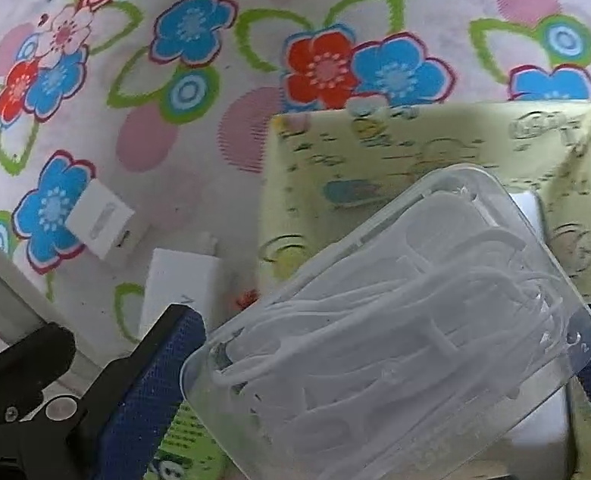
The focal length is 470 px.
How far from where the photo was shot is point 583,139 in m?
0.18

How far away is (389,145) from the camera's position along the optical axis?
0.654 feet

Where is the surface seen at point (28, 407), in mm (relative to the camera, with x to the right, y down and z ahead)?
(-81, 51, 116)

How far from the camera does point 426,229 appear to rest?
10.6 cm

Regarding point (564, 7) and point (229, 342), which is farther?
point (564, 7)

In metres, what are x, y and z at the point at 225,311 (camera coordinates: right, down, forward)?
(-0.043, 0.044, 0.282)

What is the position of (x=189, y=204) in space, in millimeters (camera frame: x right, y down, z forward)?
(-71, -22, 305)

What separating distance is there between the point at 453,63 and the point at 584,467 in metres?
0.27

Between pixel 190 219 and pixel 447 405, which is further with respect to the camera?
pixel 190 219

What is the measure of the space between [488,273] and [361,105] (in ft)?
0.74

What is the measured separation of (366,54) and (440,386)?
0.883 ft

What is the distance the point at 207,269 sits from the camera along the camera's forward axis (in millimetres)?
263

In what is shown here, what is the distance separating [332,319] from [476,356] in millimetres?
33

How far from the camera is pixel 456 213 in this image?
105 mm

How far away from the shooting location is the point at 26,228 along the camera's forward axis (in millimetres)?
331

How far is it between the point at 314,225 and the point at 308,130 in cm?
5.8

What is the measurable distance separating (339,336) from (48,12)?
479 mm

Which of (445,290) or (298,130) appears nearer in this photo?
(445,290)

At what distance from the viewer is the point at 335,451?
0.319 ft

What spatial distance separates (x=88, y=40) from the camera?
1.221 ft

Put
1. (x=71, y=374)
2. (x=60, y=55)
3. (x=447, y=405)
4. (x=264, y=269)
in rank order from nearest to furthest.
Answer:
(x=447, y=405) → (x=71, y=374) → (x=264, y=269) → (x=60, y=55)

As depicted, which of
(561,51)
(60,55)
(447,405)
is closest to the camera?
(447,405)

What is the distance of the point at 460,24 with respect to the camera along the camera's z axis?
0.30m
